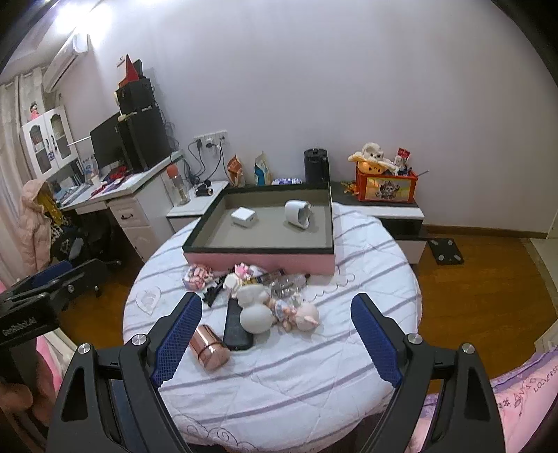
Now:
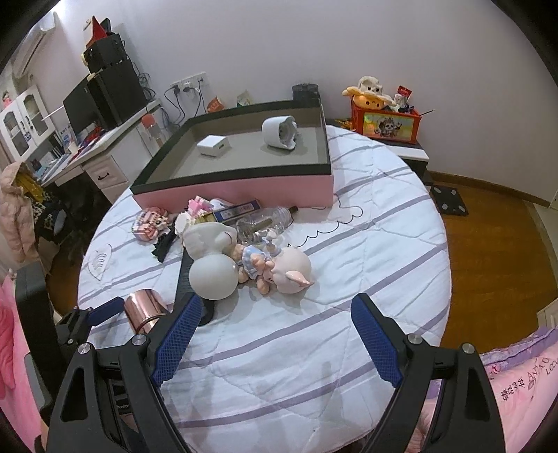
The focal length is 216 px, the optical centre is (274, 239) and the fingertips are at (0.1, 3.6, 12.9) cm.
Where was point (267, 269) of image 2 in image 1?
[292, 314]
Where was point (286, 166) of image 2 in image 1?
[303, 249]
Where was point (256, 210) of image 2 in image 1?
[282, 276]
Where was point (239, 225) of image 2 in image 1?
[272, 286]
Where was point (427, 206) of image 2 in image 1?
[403, 270]
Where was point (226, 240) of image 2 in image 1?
[266, 296]
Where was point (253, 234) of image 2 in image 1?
[280, 292]
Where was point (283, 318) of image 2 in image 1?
[300, 345]
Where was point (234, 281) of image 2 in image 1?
[270, 322]
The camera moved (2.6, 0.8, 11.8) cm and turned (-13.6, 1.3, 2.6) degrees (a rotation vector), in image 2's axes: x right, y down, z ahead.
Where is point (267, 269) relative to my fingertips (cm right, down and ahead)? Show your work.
Match in image 1: (292, 314)
Lens distortion: small
Without the rotation = (292, 314) rotated by (13.6, -1.3, -2.6) degrees = (288, 259)
Parallax in x = 288 - 267 = 21 px
Pixels from centre = 288 - 274 = 14 px
Depth = (focal length * move right - pixels from centre * move ahead) / parallax = (216 * 2.6 - 14 * 11.8) / 21 = (561.6 - 165.2) / 21 = 396.4 / 21 = 18.9 cm
Right of the camera = (x - centre x) * depth / focal length = (267 - 274) * 18.9 / 216 = -0.6 cm
Down from the camera = (y - centre y) * depth / focal length = (269 - 239) * 18.9 / 216 = 2.6 cm
From the fingertips = (right, down, depth) - fingertips = (-0.6, 2.6, 18.9) - (0.1, 3.6, 12.9) = (-0.7, -1.0, 6.0) cm
If I closed now, would that point be between the fingertips? no
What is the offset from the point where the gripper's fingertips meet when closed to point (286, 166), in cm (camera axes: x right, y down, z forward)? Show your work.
Match in image 1: (303, 249)
Lens distortion: too large to triangulate
Depth by eye ~ 21.5 cm
Right of the camera ~ 1.2 cm
Down from the camera ~ -7.5 cm
From the fingertips = (right, down, depth) - fingertips = (1.2, -7.5, 21.5) - (0.1, 3.6, 12.9) = (1.1, -11.1, 8.6) cm
If I closed now, would that point be between the fingertips? no
